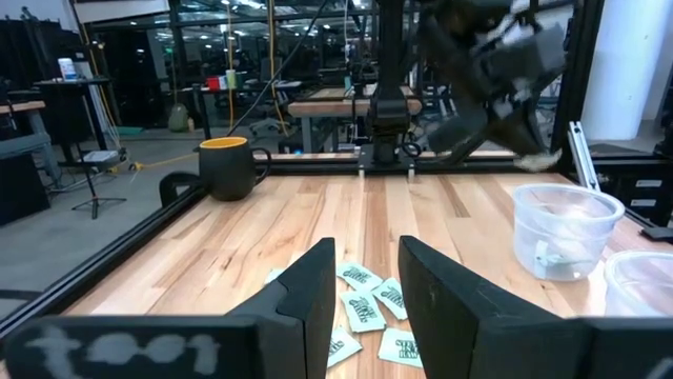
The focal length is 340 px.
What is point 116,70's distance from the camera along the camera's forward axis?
4215 mm

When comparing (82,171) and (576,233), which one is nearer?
(576,233)

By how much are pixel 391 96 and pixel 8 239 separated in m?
2.945

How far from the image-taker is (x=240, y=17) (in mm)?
3939

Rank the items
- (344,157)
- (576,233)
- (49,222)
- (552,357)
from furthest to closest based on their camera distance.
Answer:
(49,222)
(344,157)
(576,233)
(552,357)

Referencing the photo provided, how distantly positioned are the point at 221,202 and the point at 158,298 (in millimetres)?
279

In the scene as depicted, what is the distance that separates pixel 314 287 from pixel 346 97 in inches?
77.79

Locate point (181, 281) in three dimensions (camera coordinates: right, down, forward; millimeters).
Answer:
(-192, 108, 411)

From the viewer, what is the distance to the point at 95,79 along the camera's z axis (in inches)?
122.66

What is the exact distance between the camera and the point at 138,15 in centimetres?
397.0

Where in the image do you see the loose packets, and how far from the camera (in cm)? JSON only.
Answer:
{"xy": [367, 305], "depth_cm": 35.4}

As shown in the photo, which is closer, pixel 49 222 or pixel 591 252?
pixel 591 252

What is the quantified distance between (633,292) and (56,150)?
4541 mm

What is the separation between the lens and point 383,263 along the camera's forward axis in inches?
16.93

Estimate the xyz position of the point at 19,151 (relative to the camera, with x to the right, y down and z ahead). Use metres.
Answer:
(-2.453, -0.321, 2.586)

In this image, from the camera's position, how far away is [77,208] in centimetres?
277.0

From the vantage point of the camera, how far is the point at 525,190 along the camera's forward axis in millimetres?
411

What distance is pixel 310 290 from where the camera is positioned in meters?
0.069
